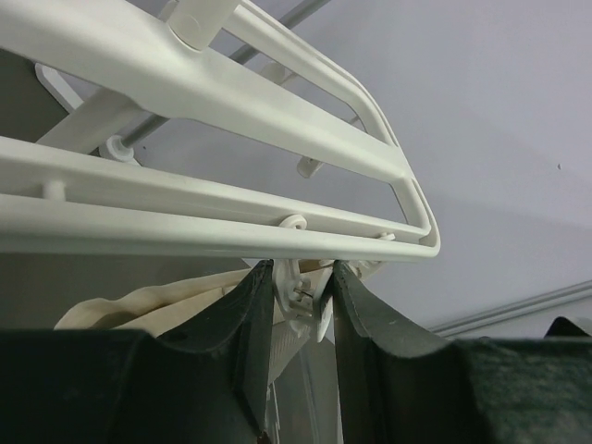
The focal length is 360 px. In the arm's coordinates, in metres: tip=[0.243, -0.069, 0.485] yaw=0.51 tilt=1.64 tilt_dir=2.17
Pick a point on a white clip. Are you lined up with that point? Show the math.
White clip: at (305, 309)
Going straight down, the gripper lands at: (302, 269)
Gap right in the image ≈ 0.003 m
Gap up in the image ≈ -0.018 m
Image right, in the arm's axes = (cos(yaw), sin(yaw)) = (cos(0.51), sin(0.51)) = (0.873, 0.488)
Image up, in the arm's axes = (-sin(yaw), cos(yaw)) = (-0.488, 0.873)
Move = gap right * image right + gap up * image up = 0.003 * (0.873, 0.488) + (-0.018) * (-0.488, 0.873) = (0.011, -0.014) m
New position = tip + move = (0.243, -0.069) + (0.011, -0.014) = (0.254, -0.083) m
Length of the move = sqrt(0.011^2 + (-0.014)^2) = 0.018 m
Lined up (within 0.02 m)? 0.018 < 0.02, so yes
